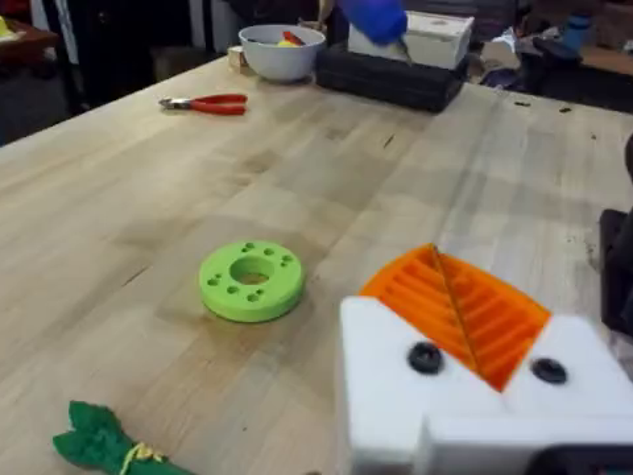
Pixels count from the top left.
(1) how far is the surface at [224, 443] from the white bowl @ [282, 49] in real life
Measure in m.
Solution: around 0.668 metres
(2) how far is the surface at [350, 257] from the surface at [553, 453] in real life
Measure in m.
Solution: around 0.382 metres
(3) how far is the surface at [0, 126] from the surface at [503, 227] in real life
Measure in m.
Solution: around 3.059 metres
